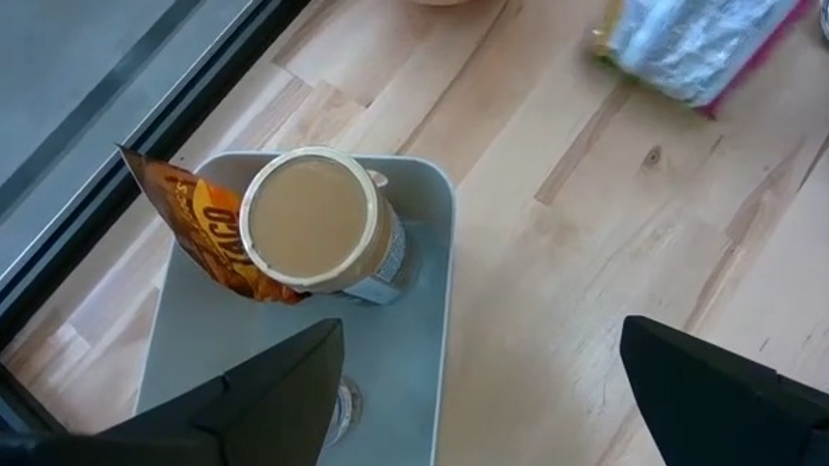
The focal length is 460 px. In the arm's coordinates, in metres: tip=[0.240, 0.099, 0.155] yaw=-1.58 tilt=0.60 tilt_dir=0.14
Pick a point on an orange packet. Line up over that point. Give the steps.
Orange packet: pixel (200, 223)
Going straight down, the gripper lands at: (488, 354)
Error right in the image ≈ -0.132 m
Error up in the image ≈ 0.058 m
Image right, in the arm's axes = (cos(yaw), sin(yaw)) = (cos(-1.58), sin(-1.58)) = (-0.009, -1.000)
Image up, in the arm's axes = (-sin(yaw), cos(yaw)) = (1.000, -0.009)
Move = error right · image right + error up · image up = -0.132 · (-0.009, -1.000) + 0.058 · (1.000, -0.009) = (0.059, 0.131) m
Target = tip + move = (0.240, 0.099) + (0.059, 0.131) = (0.299, 0.230) m
Length of the move = √(0.059² + 0.131²) = 0.144 m
Lined up already (within 0.02 m)? 0.144 ≥ 0.02, so no
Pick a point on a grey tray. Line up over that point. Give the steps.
Grey tray: pixel (432, 302)
Going straight down, the gripper lands at: (488, 354)
Error right in the image ≈ -0.034 m
Error up in the image ≈ 0.032 m
Image right, in the arm's axes = (cos(yaw), sin(yaw)) = (cos(-1.58), sin(-1.58)) = (-0.009, -1.000)
Image up, in the arm's axes = (-sin(yaw), cos(yaw)) = (1.000, -0.009)
Move = error right · image right + error up · image up = -0.034 · (-0.009, -1.000) + 0.032 · (1.000, -0.009) = (0.032, 0.034) m
Target = tip + move = (0.240, 0.099) + (0.032, 0.034) = (0.272, 0.133) m
Length of the move = √(0.032² + 0.034²) = 0.047 m
Lined up already (within 0.02 m)? 0.047 ≥ 0.02, so no
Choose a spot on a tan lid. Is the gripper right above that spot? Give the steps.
Tan lid: pixel (312, 221)
Going straight down, the gripper lands at: (488, 354)
Error right in the image ≈ -0.069 m
Error up in the image ≈ 0.050 m
Image right, in the arm's axes = (cos(yaw), sin(yaw)) = (cos(-1.58), sin(-1.58)) = (-0.009, -1.000)
Image up, in the arm's axes = (-sin(yaw), cos(yaw)) = (1.000, -0.009)
Move = error right · image right + error up · image up = -0.069 · (-0.009, -1.000) + 0.050 · (1.000, -0.009) = (0.051, 0.069) m
Target = tip + move = (0.240, 0.099) + (0.051, 0.069) = (0.291, 0.168) m
Length of the move = √(0.051² + 0.069²) = 0.086 m
Lined up (within 0.02 m)? 0.086 ≥ 0.02, so no
